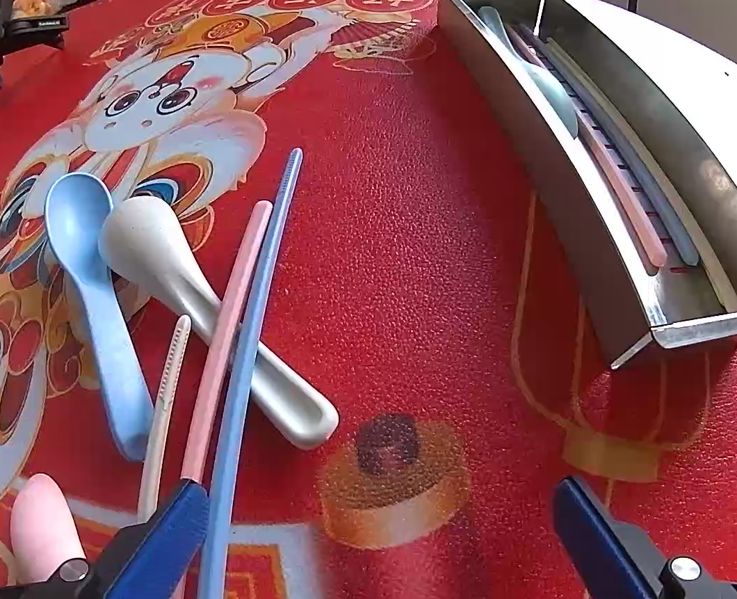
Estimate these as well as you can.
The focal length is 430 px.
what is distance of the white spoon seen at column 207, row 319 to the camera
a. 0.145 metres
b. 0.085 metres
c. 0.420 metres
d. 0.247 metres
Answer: a. 0.145 metres
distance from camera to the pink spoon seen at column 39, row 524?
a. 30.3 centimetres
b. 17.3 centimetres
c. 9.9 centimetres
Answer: c. 9.9 centimetres
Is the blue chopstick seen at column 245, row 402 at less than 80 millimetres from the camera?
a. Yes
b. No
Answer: b. No
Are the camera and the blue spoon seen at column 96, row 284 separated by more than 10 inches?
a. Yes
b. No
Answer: b. No
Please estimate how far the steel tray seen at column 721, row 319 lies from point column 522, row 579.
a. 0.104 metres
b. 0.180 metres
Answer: a. 0.104 metres
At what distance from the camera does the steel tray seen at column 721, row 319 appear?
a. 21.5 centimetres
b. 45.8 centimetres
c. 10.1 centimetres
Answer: c. 10.1 centimetres
